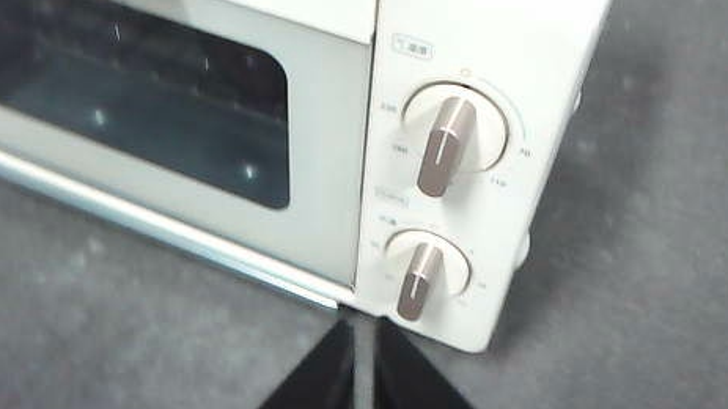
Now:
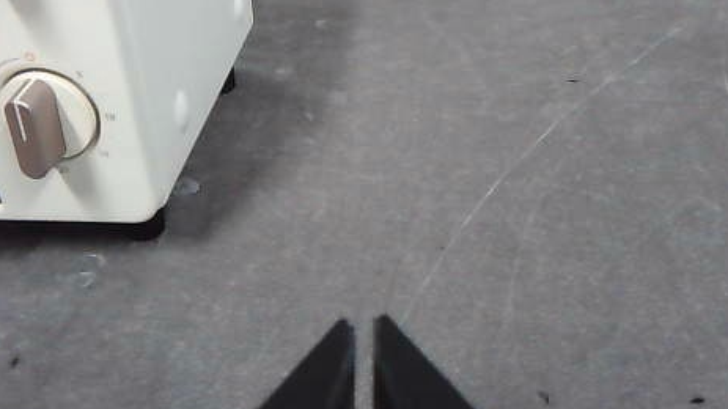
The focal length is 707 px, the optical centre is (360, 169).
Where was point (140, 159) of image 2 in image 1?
[491, 316]
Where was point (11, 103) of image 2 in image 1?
[414, 272]
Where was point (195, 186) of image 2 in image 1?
hidden
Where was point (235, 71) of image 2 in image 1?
hidden
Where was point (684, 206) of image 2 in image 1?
out of view
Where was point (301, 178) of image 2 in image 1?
[597, 306]
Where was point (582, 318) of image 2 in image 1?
out of view
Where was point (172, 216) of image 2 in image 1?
hidden
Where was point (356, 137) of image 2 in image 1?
[655, 266]
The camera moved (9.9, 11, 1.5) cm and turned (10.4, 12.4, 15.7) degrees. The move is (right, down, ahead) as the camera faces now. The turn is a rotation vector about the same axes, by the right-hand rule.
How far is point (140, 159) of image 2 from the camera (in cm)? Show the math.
In image 1: (491, 316)
Lens distortion: small
Without the rotation = (491, 316) rotated by (-10.4, -12.4, -15.7) degrees = (394, 428)
Disparity in y = 428 - 159 = 269 px
Pixels from centre = 428 - 169 = 259 px
Depth = (focal length * move down - pixels from centre * move ahead) / disparity = (707 * 11 - 259 * 1.5) / 269 = (7777 - 388.5) / 269 = 7388.5 / 269 = 27.5 cm
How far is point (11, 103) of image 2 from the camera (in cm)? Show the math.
In image 1: (414, 272)
Lens distortion: small
Without the rotation = (414, 272) rotated by (-10.4, -12.4, -15.7) degrees = (306, 409)
Disparity in y = 409 - 103 = 306 px
Pixels from centre = 409 - 169 = 240 px
Depth = (focal length * move down - pixels from centre * move ahead) / disparity = (707 * 11 - 240 * 1.5) / 306 = (7777 - 360) / 306 = 7417 / 306 = 24.2 cm
